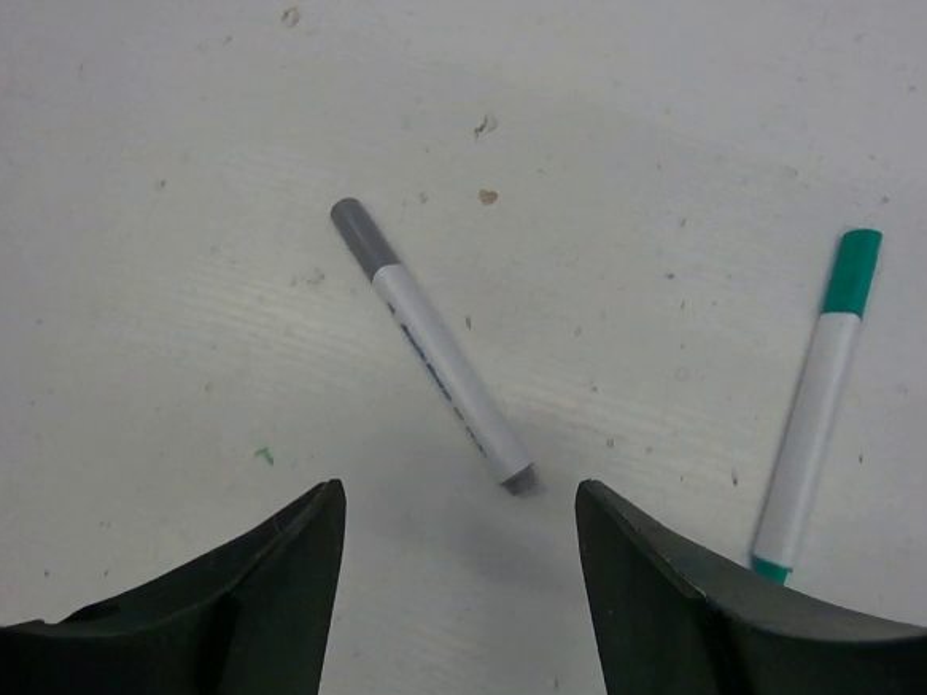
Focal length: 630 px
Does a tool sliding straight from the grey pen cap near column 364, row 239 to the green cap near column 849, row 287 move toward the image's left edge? no
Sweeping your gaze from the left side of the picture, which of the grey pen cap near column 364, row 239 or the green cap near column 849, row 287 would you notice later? the green cap
